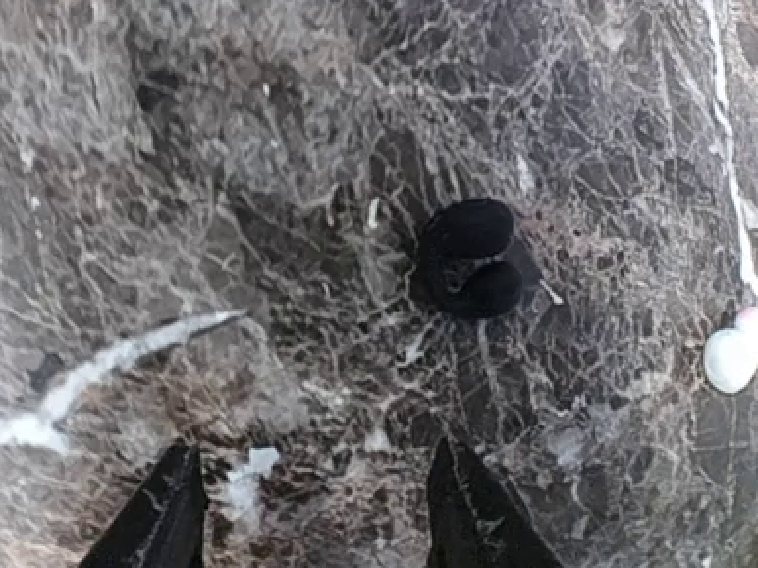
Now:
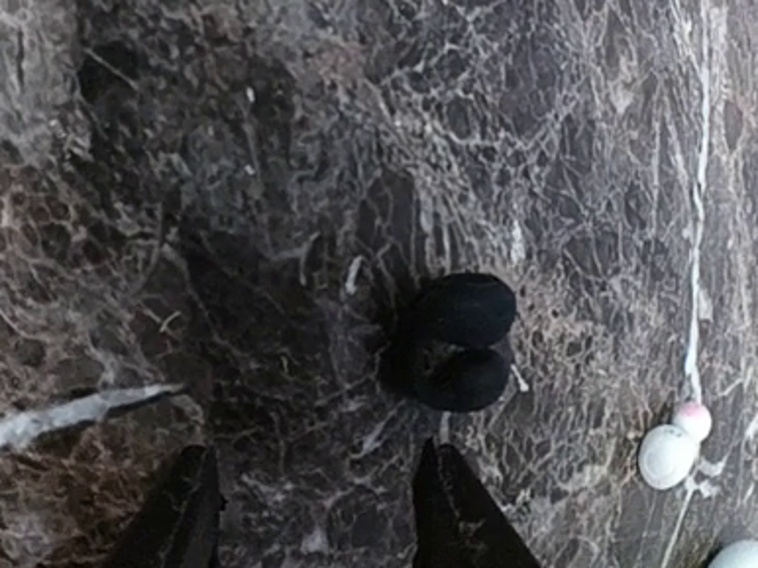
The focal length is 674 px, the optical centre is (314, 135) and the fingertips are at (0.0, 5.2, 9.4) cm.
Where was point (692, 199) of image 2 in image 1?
[714, 117]
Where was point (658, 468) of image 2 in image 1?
[719, 370]
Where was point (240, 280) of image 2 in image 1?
[279, 225]
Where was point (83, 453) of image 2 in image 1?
[174, 368]
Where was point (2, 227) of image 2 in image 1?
[98, 207]
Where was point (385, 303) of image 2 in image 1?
[406, 234]
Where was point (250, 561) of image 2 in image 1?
[321, 458]
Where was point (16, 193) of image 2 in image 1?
[105, 183]
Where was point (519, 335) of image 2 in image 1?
[542, 254]
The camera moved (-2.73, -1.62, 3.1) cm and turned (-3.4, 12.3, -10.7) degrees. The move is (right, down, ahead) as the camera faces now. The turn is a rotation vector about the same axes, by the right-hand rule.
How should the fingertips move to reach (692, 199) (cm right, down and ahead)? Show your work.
Same point in image 1: (714, 117)
Lens distortion: large, but it mostly cancels out here
Corrected for the turn = (714, 117) rotated by (3.4, -12.3, 10.7) degrees = (539, 136)
Disparity in x = 539 - 692 = -153 px
Pixels from centre = 539 - 314 = 225 px
Depth = (focal length * move right - pixels from centre * move ahead) / disparity = (674 * (-2.73) - 225 * 3.1) / (-153) = (-1840.02 - 697.5) / (-153) = -2537.52 / (-153) = 16.6 cm
Right of the camera ~ 10.4 cm
Down from the camera ~ 1.8 cm
Offset = (right, down, depth) - fingertips = (10.4, 1.8, 16.6) - (0.0, 5.2, 9.4) = (10.4, -3.4, 7.2) cm
If I closed now, would that point be between the fingertips? no
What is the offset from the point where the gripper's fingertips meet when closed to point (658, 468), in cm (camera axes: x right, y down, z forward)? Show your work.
Same point in image 1: (719, 370)
Lens distortion: large, but it mostly cancels out here
Corrected for the turn = (719, 370) rotated by (3.4, -12.3, 10.7) degrees = (497, 358)
Disparity in x = 497 - 658 = -161 px
Pixels from centre = 497 - 314 = 183 px
Depth = (focal length * move right - pixels from centre * move ahead) / disparity = (674 * (-2.73) - 183 * 3.1) / (-161) = (-1840.02 - 567.3) / (-161) = -2407.32 / (-161) = 15.0 cm
Right of the camera ~ 9.3 cm
Down from the camera ~ 9.0 cm
Offset = (right, down, depth) - fingertips = (9.3, 9.0, 15.0) - (0.0, 5.2, 9.4) = (9.3, 3.8, 5.6) cm
If I closed now, would that point be between the fingertips? no
